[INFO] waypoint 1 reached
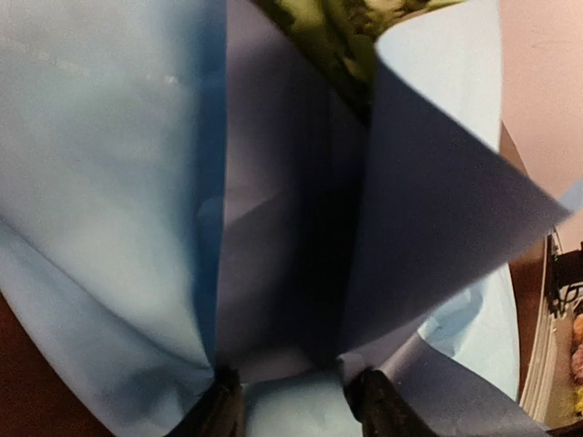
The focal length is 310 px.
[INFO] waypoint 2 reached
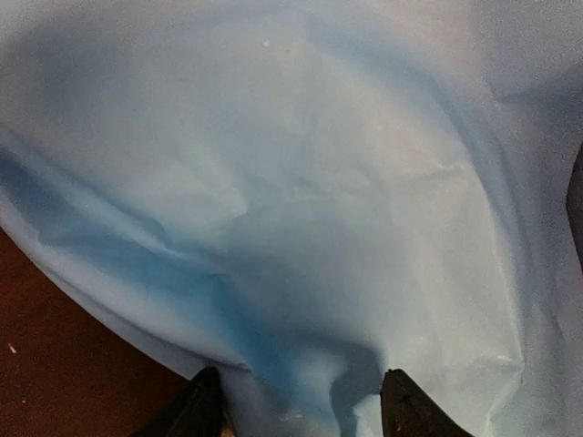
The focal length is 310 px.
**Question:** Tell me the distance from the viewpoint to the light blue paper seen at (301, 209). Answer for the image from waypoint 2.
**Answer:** Its depth is about 10.2 cm.

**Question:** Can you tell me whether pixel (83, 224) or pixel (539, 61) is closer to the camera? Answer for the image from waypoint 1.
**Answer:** I'd say pixel (83, 224).

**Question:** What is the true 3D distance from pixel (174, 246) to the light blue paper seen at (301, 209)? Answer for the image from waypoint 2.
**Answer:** approx 4.4 cm

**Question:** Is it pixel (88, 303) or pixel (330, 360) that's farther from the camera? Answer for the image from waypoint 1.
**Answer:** It would be pixel (330, 360).

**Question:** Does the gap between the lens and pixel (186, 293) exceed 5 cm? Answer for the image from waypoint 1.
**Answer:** Yes.

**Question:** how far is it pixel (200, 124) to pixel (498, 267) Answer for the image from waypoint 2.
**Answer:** Roughly 13.3 cm in a straight line.

